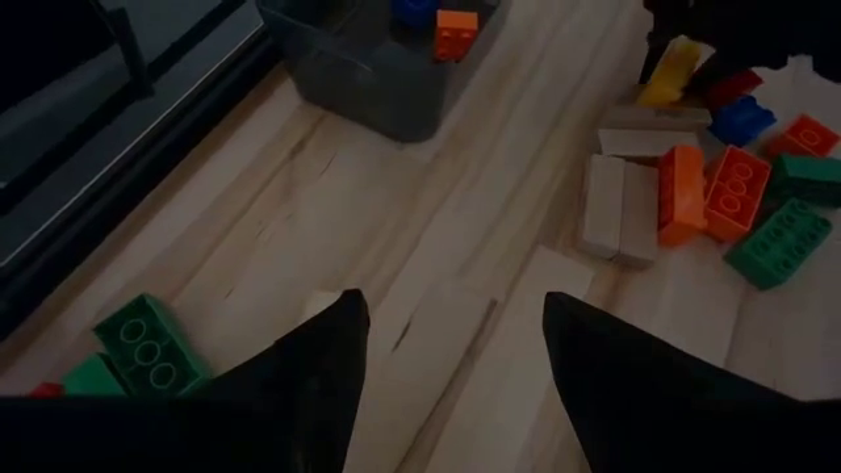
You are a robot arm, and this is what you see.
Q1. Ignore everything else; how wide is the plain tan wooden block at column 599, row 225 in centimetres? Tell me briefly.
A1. Best guess: 2.7cm.

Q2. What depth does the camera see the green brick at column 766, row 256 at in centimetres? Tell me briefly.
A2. Looks like 27.6cm.

